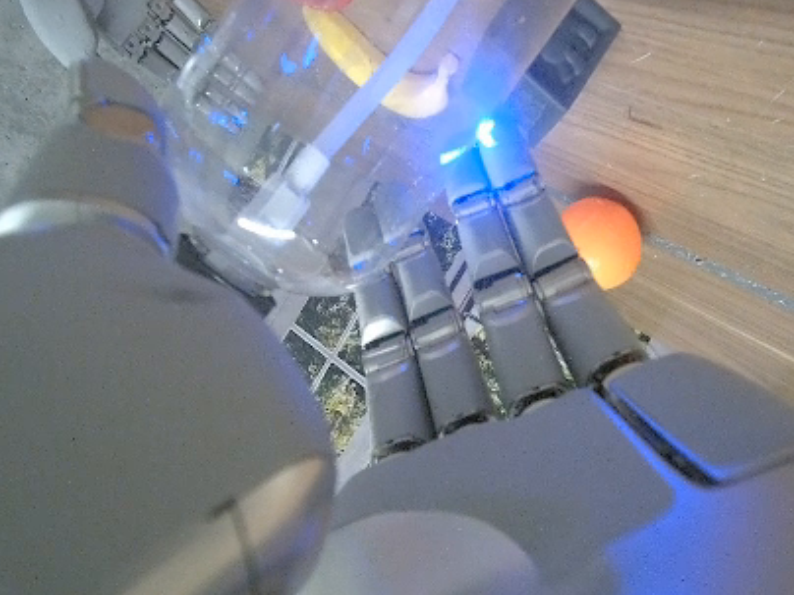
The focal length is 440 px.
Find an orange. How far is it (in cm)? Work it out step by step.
Position in the image: (602, 224)
Edge pixels: (586, 198), (629, 277)
Size in the image = √((629 − 586)² + (277 − 198)²) = 90 px
True size ≈ 7.0 cm
Depth = focal length × true size / size in the image = 440 × 7.0 / 90 = 34.2 cm
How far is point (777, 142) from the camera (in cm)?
23.0
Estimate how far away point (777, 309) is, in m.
0.360
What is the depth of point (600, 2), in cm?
22.6
